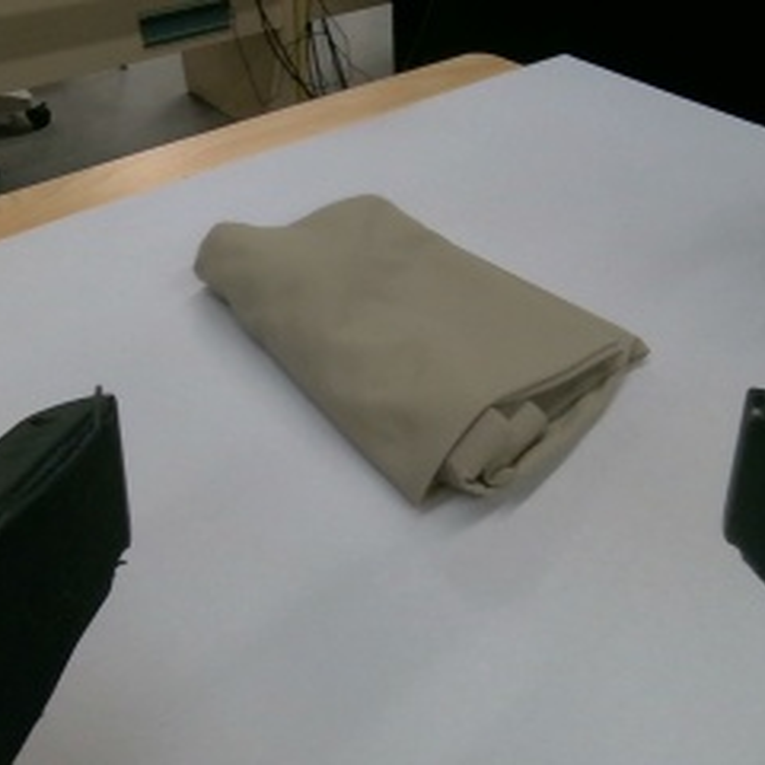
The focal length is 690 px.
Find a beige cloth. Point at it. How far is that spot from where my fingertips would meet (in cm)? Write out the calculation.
Where the fingertips would meet: at (410, 428), depth ≈ 11.4 cm
Beige cloth: at (460, 371), depth ≈ 28.1 cm
Forward = object depth − fingertip depth = 28.1 − 11.4 = 16.7 cm
Right of the fingertips ≈ 3.5 cm
Down from the fingertips ≈ -1.2 cm
Distance = √(forward² + right² + down²) = √(16.7² + 3.5² + (-1.2)²) = 17.1 cm
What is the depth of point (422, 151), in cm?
49.9
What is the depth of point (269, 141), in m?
0.553
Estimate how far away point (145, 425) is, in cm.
30.5
